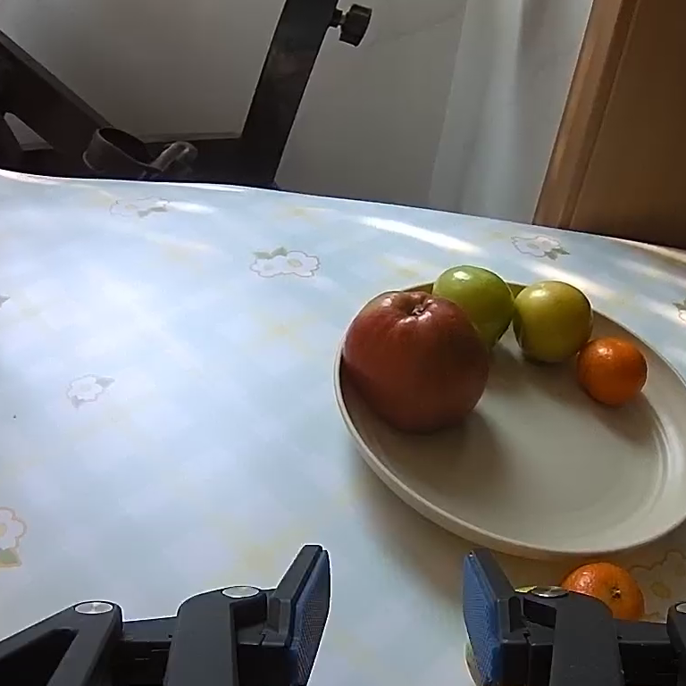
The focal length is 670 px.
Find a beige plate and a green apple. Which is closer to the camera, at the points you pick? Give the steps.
Beige plate: pixel (546, 471), depth ≈ 31.2 cm
Green apple: pixel (550, 313), depth ≈ 34.7 cm
Depths: 31.2 < 34.7
Answer: beige plate
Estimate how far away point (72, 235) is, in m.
0.411
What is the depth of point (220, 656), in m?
0.082
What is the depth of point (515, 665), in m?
0.099
